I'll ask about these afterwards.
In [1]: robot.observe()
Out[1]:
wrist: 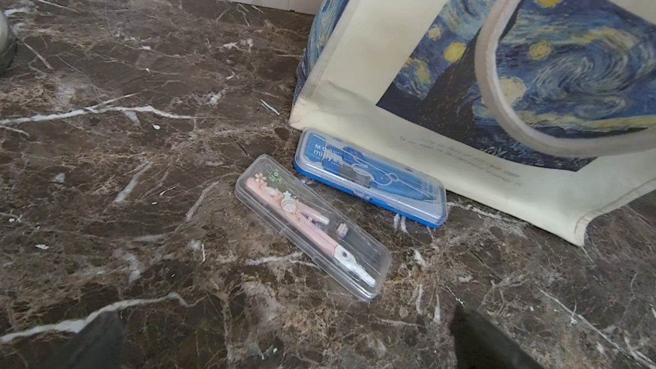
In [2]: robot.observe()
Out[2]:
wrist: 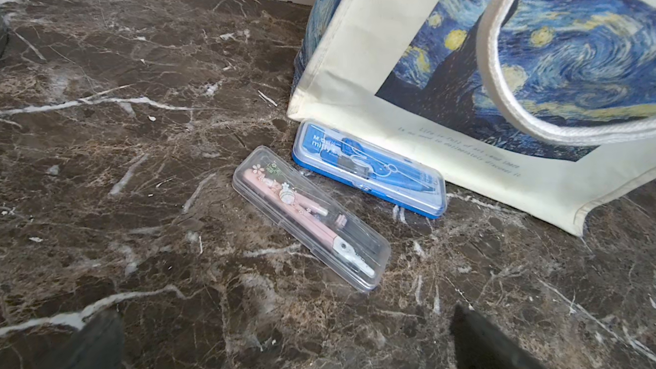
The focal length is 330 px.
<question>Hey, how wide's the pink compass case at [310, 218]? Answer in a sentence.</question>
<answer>The pink compass case at [310, 218] has a width of 1.8in.</answer>
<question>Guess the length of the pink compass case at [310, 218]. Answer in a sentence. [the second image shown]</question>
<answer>The physical length of the pink compass case at [310, 218] comes to roughly 5.5in.</answer>
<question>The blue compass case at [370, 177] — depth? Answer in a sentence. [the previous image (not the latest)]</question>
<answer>The camera is separated from the blue compass case at [370, 177] by 12.6in.</answer>
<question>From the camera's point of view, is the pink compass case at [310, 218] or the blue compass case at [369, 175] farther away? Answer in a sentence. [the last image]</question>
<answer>Measured from the camera, the farther of the blue compass case at [369, 175] and the pink compass case at [310, 218] is the blue compass case.</answer>
